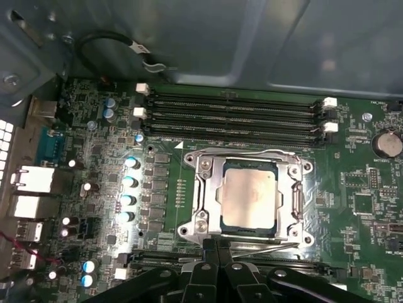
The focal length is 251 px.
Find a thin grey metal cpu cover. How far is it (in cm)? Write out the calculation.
Pixel: (208, 190)
Edge pixels: (245, 238), (248, 151)
Size in pixels = √((248 - 245)² + (238 - 151)²) = 87 px
Actual size ≈ 6.6 cm
Depth = focal length × actual size / size in pixels = 251 × 6.6 / 87 = 19.0 cm
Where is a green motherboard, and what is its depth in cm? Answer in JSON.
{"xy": [352, 190], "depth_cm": 19.7}
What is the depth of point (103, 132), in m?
0.20
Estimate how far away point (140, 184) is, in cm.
19.4
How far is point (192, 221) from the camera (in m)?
0.19
